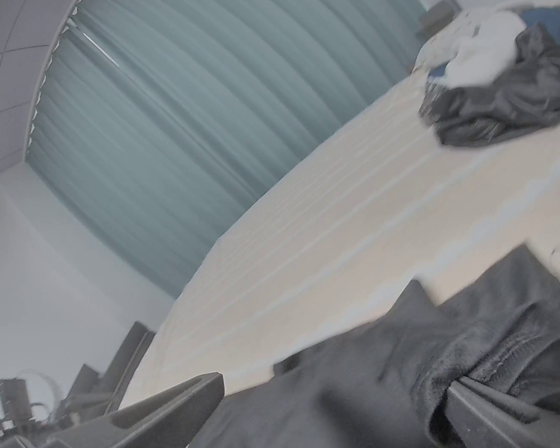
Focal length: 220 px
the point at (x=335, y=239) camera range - 0.266 m
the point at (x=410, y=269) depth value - 0.144 m
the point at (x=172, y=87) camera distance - 1.405 m
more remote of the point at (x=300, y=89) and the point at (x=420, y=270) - the point at (x=300, y=89)
